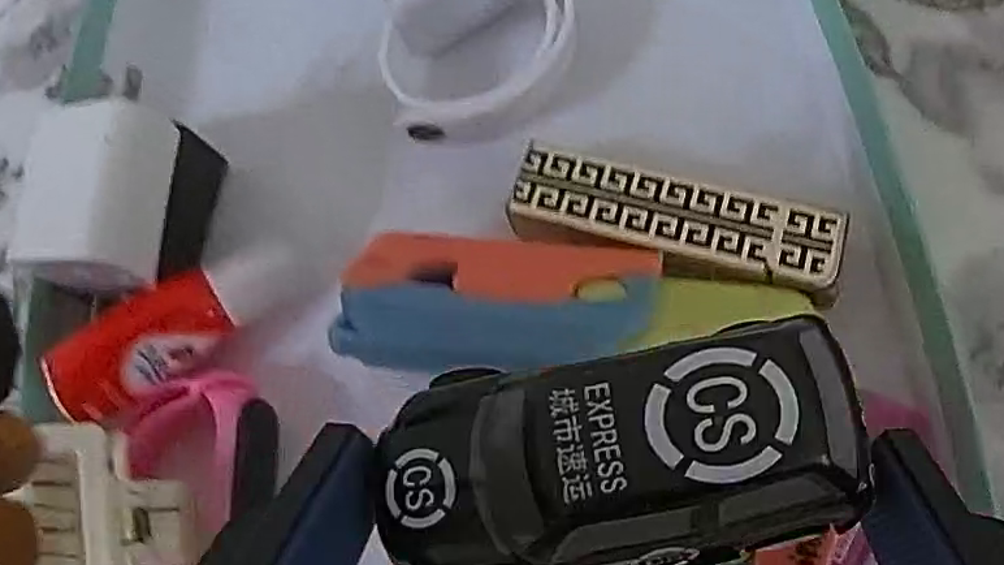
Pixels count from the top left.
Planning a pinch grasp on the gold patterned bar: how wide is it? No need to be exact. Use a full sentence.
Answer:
The gold patterned bar has a width of 2 cm.
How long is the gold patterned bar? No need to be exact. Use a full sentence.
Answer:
Along its longest axis, the gold patterned bar measures 8 cm.
